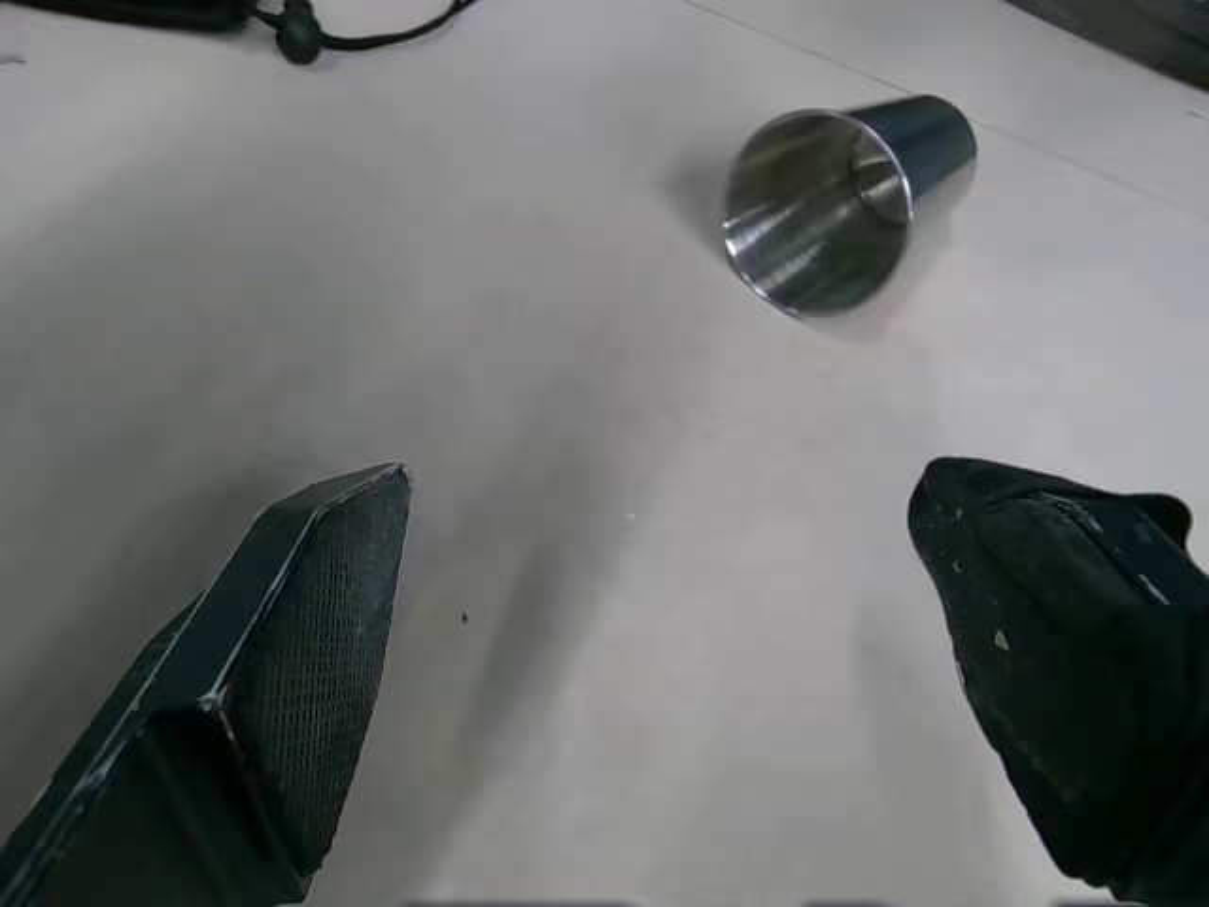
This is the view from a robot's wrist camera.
To spot the metal cup at pixel [828, 189] near the beginning of an edge-to-edge sweep of the photo, should the sweep begin at the right or left edge? Return JSON. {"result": "right"}
Trimming one side off the image so that the metal cup at pixel [828, 189] is cut out, which side goes, the left or right? Return JSON. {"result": "right"}
